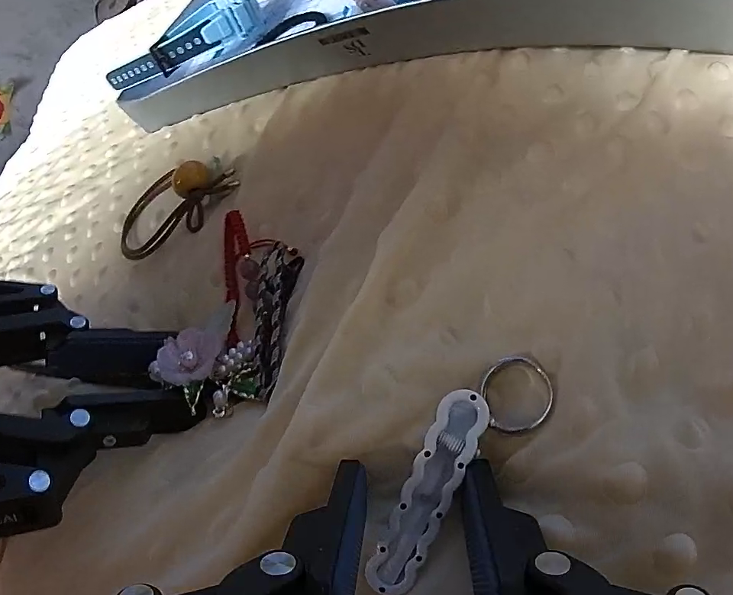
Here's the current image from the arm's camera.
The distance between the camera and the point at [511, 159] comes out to 0.147m.
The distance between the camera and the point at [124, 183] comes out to 0.257m.
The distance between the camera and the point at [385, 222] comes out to 0.156m.
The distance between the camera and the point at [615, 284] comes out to 0.113m.
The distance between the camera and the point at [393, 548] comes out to 0.100m.
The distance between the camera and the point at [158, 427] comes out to 0.149m.
